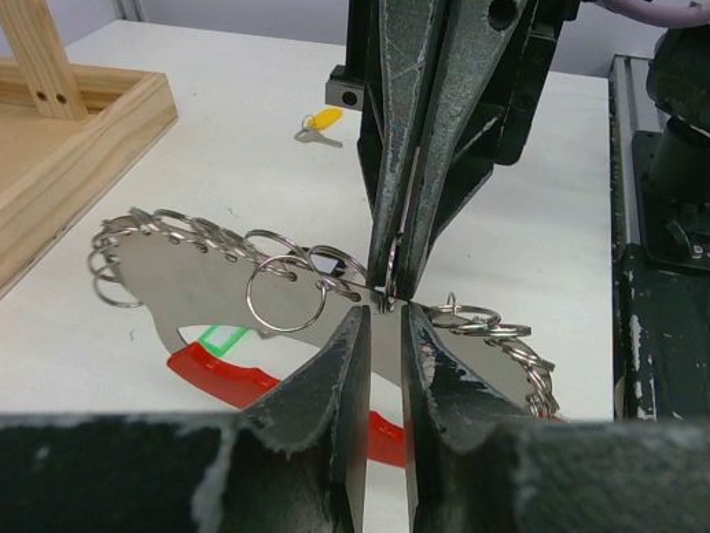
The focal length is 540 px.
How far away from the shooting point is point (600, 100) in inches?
22.85

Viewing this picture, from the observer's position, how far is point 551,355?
336 millimetres

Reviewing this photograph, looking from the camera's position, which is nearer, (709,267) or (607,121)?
(709,267)

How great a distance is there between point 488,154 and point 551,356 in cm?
19.0

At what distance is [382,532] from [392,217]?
0.190m

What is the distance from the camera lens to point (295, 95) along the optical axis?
60.7 cm

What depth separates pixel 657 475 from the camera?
3.1cm

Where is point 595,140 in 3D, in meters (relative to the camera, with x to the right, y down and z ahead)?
(0.242, -0.127, 0.519)

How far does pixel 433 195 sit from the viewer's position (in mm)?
142

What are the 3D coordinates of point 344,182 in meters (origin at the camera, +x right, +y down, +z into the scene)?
(-0.009, -0.076, 0.481)

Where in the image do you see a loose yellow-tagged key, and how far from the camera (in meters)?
[317,127], 0.550 meters

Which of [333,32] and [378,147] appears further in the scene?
[333,32]

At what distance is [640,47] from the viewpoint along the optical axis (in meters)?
0.653

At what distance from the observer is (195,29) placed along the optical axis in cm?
76.2

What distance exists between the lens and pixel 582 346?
0.339 m

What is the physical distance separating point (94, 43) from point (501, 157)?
28.66 inches

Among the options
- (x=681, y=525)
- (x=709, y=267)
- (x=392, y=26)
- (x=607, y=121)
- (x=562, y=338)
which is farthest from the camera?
(x=607, y=121)

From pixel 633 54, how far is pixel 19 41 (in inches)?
27.52
